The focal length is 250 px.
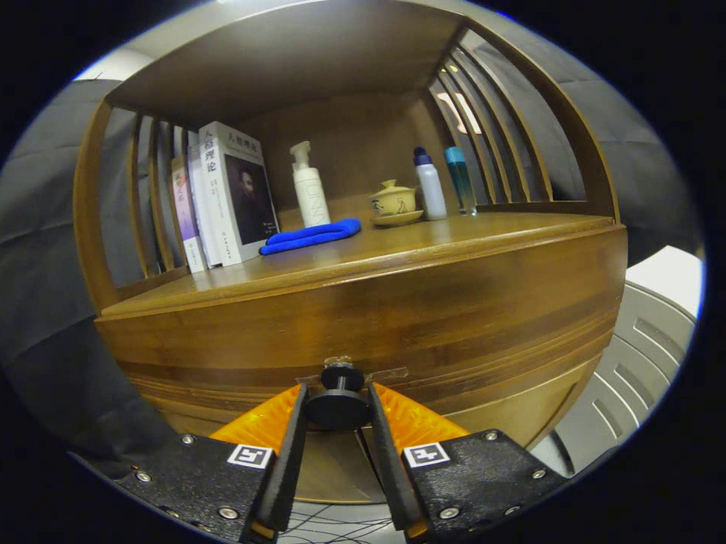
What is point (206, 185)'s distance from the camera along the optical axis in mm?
366

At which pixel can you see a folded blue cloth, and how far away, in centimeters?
[311,235], 47.2 centimeters

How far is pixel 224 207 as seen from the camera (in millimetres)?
381

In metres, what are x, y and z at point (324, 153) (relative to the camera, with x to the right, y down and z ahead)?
(-0.090, -0.354, 0.566)

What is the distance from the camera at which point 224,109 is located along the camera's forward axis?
1.124 ft

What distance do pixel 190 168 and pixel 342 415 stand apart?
1.717 ft

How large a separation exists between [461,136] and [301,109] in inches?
15.56

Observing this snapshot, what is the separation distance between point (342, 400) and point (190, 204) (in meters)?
0.478

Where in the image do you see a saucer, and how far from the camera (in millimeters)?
(398,219), 493 millimeters

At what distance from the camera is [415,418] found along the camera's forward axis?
0.300 ft

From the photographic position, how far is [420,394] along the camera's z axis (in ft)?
0.528

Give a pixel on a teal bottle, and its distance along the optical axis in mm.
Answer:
(460,180), 494 mm

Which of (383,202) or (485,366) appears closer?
(485,366)

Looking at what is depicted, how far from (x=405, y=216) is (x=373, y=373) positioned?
0.404 metres

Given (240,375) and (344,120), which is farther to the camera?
(344,120)

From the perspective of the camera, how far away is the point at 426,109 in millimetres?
518

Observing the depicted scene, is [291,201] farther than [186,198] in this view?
Yes

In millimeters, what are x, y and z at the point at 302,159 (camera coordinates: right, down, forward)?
(-137, -308, 520)

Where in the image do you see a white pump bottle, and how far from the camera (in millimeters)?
[309,189], 524 millimeters

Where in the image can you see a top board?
(299, 53)

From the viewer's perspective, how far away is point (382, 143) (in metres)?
0.558

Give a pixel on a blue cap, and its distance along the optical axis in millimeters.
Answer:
(422, 157), 487 millimeters

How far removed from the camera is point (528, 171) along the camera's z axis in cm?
86.9
